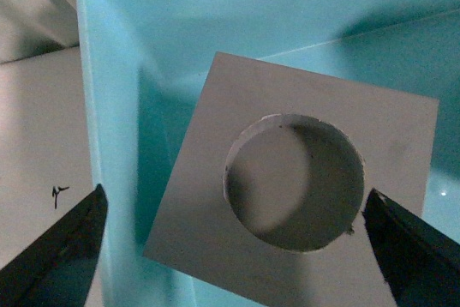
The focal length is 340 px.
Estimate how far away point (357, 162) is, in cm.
12.4
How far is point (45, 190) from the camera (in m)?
0.231
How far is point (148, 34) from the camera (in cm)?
19.0
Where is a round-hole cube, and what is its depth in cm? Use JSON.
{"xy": [292, 194], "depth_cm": 12.8}
